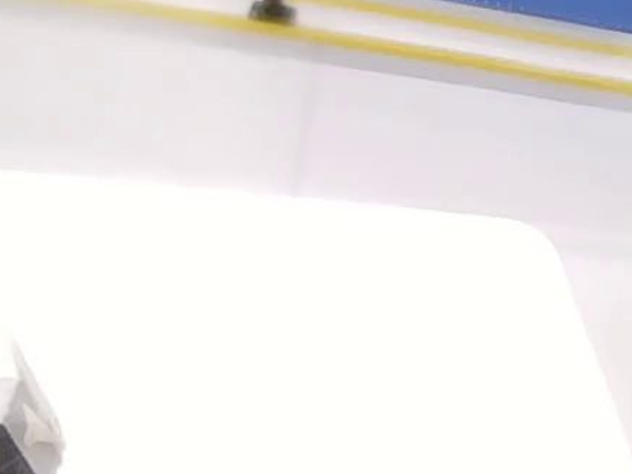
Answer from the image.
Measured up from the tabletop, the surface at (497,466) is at 0 mm.
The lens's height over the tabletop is 280 mm.
